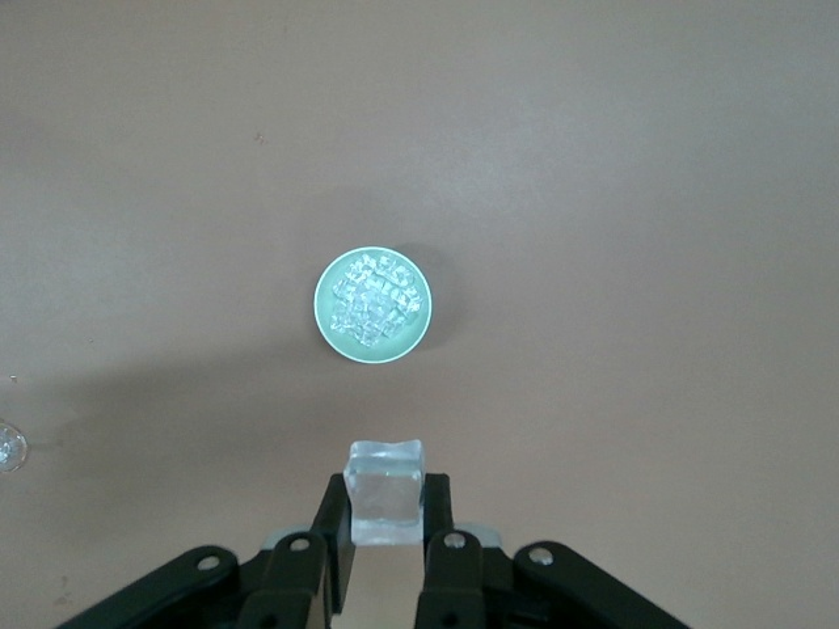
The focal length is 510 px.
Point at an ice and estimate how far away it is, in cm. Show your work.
Position in the image: (383, 472)
Edge pixels: (384, 443), (384, 544)
Apparent span = 544 - 443 = 101 px
Physical span ≈ 2.9 cm
Distance from the camera = focal length * physical span / apparent span = 510 * 2.9 / 101 = 14.6 cm
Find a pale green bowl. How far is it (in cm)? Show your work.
Position in the image: (388, 350)
Edge pixels: (331, 263), (414, 347)
Apparent span = sqrt((414 - 331)^2 + (347 - 263)^2) = 118 px
Physical span ≈ 13.6 cm
Distance from the camera = focal length * physical span / apparent span = 510 * 13.6 / 118 = 58.8 cm
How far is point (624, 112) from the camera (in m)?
0.594
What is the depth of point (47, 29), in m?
0.585
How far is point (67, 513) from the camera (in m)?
0.675
